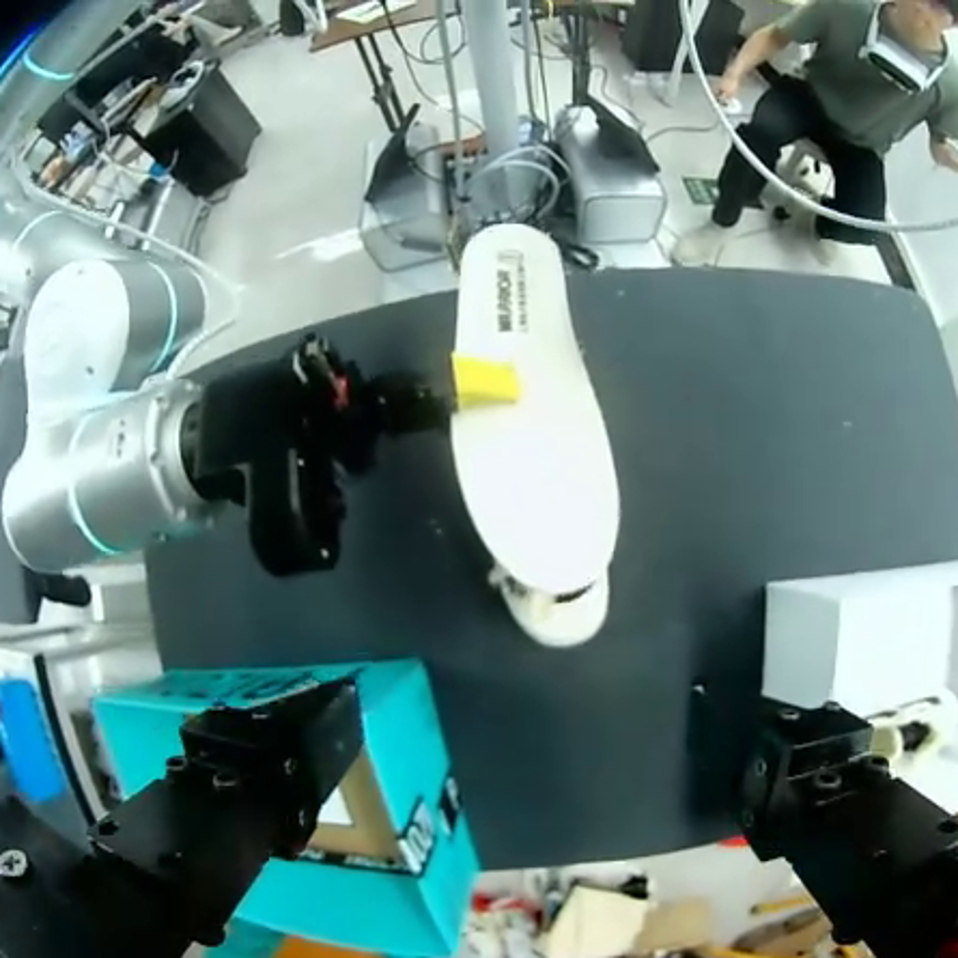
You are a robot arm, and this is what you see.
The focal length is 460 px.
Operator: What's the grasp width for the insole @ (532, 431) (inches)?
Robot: That'd be about 3.2 in.
